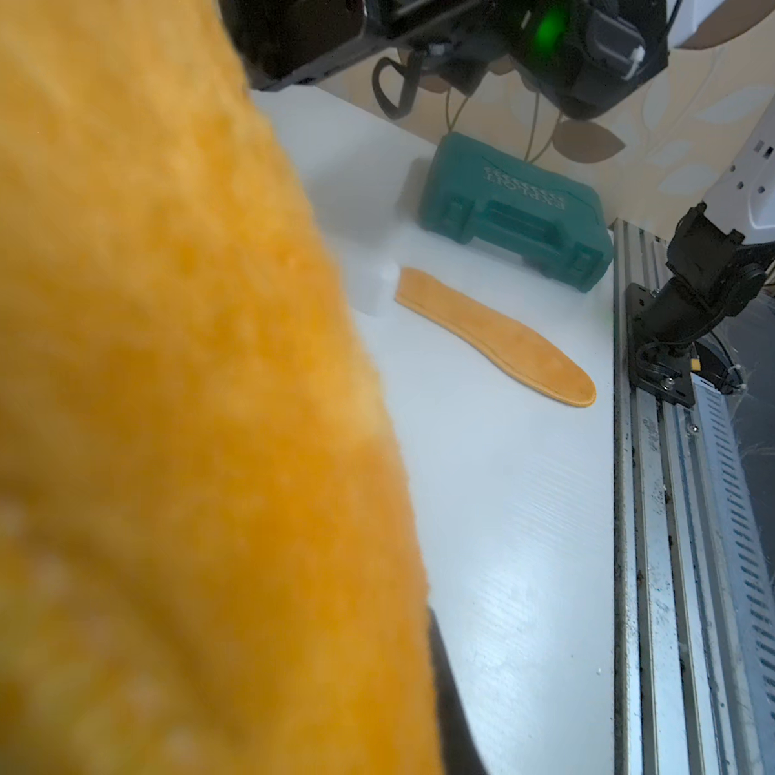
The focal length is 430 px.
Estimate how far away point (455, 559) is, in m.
0.29
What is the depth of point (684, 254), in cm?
43.9
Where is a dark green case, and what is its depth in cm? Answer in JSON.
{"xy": [487, 197], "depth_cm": 51.3}
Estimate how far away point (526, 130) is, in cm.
71.7
